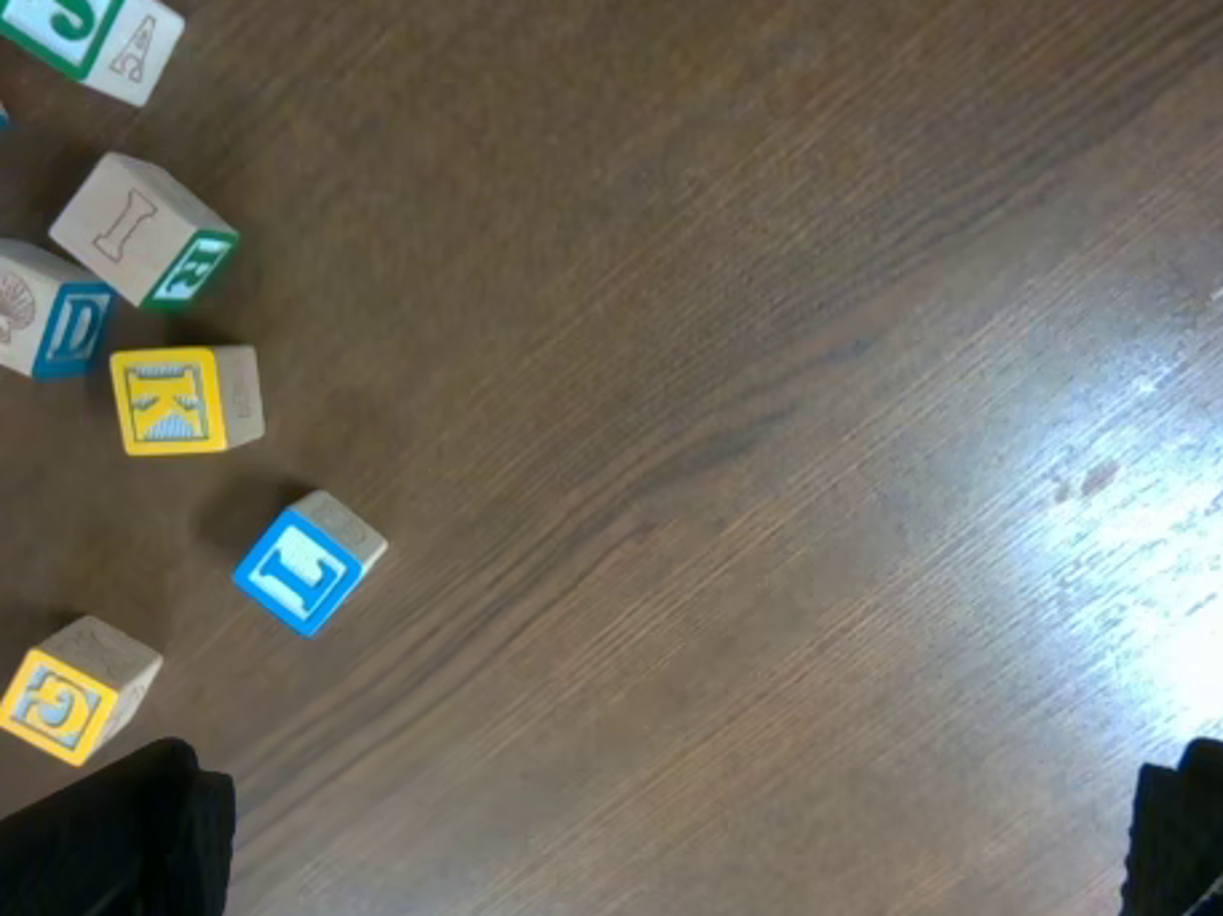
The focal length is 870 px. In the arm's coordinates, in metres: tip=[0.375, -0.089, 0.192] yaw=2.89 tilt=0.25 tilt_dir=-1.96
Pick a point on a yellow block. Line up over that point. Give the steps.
Yellow block: at (57, 708)
Going straight down, the gripper lands at: (617, 472)
Gap right in the image ≈ -0.178 m
Gap up in the image ≈ -0.072 m
Image right, in the arm's axes = (cos(yaw), sin(yaw)) = (cos(2.89), sin(2.89)) = (-0.969, 0.249)
Image up, in the arm's axes = (-sin(yaw), cos(yaw)) = (-0.249, -0.969)
Move = gap right × image right + gap up × image up = -0.178 × (-0.969, 0.249) + (-0.072) × (-0.249, -0.969) = (0.190, 0.025) m
New position = tip + move = (0.375, -0.089) + (0.190, 0.025) = (0.565, -0.064) m
Length of the move = √(0.190² + 0.025²) = 0.192 m
Lined up before moving (within 0.02 m)? 0.192 ≥ 0.02, so no
